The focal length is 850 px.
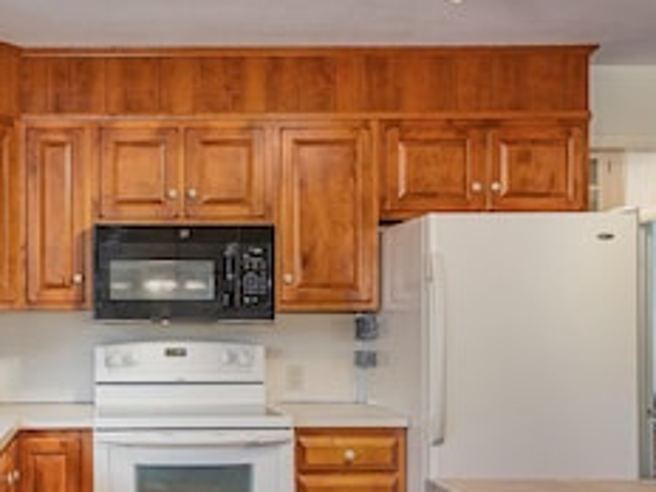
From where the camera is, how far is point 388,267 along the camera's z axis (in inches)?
145

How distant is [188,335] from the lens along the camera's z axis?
3.75m

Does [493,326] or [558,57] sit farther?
[558,57]

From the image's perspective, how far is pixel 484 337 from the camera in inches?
129

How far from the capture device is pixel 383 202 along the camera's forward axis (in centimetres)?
374

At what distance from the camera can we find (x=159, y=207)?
138 inches

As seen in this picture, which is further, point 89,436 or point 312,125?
point 312,125

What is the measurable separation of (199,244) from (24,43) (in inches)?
42.9

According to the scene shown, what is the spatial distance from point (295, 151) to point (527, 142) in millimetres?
949

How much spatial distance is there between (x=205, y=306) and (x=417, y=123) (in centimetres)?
117

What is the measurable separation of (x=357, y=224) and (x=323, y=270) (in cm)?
24

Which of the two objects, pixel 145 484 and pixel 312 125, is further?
pixel 312 125

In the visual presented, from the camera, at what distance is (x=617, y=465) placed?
3.35m

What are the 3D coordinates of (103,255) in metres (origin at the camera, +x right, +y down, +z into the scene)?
(-0.89, 0.04, 3.30)

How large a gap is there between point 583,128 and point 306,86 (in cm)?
115

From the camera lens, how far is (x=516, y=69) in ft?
12.8

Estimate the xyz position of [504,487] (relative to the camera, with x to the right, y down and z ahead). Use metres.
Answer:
(0.37, 0.54, 2.02)

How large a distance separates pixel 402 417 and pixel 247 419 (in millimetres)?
611

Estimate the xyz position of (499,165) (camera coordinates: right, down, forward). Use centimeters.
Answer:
(65, -31, 386)

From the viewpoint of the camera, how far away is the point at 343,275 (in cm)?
368

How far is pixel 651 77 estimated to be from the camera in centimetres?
437
